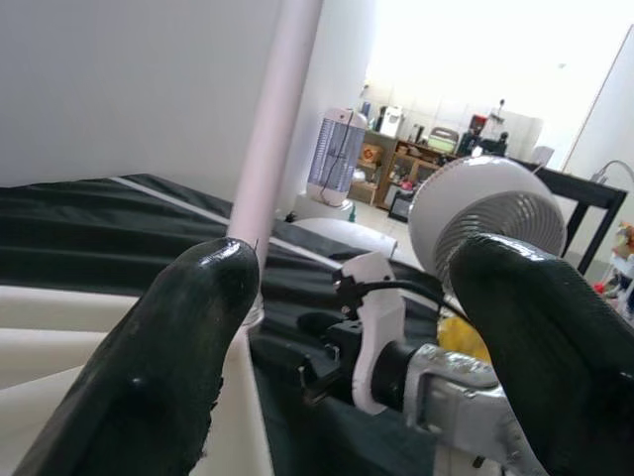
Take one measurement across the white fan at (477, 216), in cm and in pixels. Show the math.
Actual size ~ 25.3 cm
Edge pixels: (411, 238), (550, 194)
Apparent size = sqrt((550 - 411)**2 + (238 - 194)**2) = 146 px
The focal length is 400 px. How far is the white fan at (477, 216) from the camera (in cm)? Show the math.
Distance = focal length * actual size / apparent size = 400 * 25.3 / 146 = 69.3 cm
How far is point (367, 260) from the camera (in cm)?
30.5
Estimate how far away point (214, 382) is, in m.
0.077
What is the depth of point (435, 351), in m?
0.296
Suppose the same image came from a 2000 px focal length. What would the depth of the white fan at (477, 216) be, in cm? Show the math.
Distance = focal length * actual size / apparent size = 2000 * 25.3 / 146 = 346.6 cm
